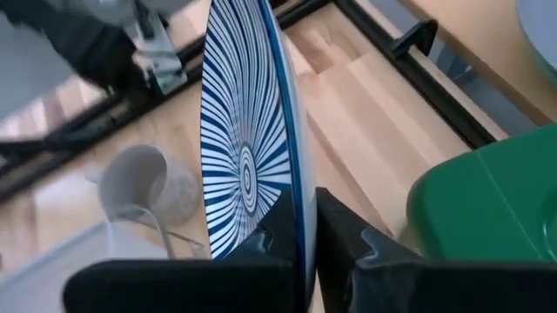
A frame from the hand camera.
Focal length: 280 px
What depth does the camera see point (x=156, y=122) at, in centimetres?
The depth is 50.3 cm.
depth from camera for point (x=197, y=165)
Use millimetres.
I'd estimate 450 mm.
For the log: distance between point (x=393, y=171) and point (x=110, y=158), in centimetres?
I'd say 47.1 cm.
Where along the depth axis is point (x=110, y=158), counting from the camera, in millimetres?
The depth is 501 mm.
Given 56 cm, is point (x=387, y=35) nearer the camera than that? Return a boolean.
True
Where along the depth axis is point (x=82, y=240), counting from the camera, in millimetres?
Approximately 291 mm.
